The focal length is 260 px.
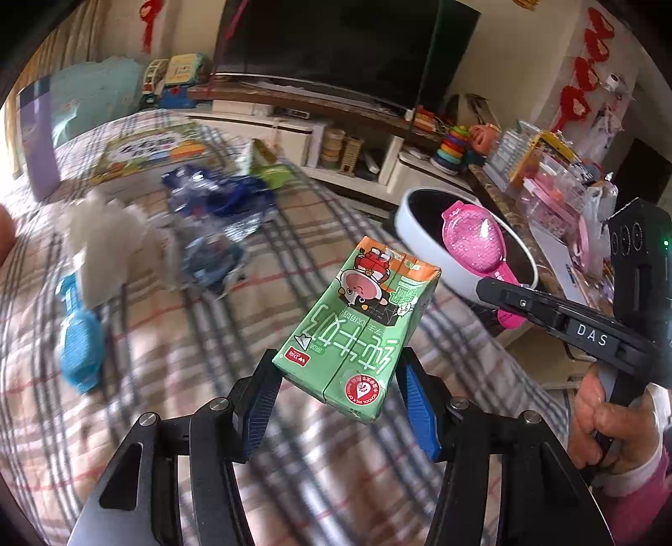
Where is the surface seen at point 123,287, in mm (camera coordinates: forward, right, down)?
(155, -170, 0)

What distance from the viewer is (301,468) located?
11.8 centimetres

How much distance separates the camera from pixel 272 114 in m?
1.110

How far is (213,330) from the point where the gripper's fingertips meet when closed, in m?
0.088

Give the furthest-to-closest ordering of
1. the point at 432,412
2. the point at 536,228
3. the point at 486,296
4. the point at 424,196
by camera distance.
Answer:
1. the point at 536,228
2. the point at 424,196
3. the point at 486,296
4. the point at 432,412

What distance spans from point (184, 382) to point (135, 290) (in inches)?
3.47

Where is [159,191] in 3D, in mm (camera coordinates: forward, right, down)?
(242, -213, -112)

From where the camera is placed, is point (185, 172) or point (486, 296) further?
point (185, 172)

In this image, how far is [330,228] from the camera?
25.4 centimetres

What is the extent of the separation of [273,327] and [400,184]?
1.168 m

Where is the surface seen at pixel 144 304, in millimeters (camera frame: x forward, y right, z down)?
(152, -141, 12)

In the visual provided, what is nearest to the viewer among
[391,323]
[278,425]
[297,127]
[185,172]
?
[391,323]

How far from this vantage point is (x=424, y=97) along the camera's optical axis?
95.4 centimetres

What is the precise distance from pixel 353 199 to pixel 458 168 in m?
0.555

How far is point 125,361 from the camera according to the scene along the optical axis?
123 millimetres

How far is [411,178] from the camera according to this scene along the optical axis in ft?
3.720

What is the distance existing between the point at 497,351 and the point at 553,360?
94.1cm

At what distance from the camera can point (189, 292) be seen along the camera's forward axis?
0.554ft

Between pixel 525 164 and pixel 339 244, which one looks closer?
pixel 339 244

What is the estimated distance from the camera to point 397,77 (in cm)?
88.4

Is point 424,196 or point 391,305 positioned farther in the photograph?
point 424,196

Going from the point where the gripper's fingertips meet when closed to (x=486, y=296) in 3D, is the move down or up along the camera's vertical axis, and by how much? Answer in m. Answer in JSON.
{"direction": "up", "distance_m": 0.028}

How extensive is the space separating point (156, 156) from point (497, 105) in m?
1.640

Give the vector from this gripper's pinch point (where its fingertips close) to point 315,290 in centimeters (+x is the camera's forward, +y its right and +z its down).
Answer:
(7.3, -1.9, -3.2)

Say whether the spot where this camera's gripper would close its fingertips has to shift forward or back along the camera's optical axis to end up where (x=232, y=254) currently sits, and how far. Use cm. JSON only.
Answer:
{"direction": "forward", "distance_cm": 2.6}

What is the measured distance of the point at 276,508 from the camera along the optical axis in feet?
0.327

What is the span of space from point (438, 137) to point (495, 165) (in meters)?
0.389
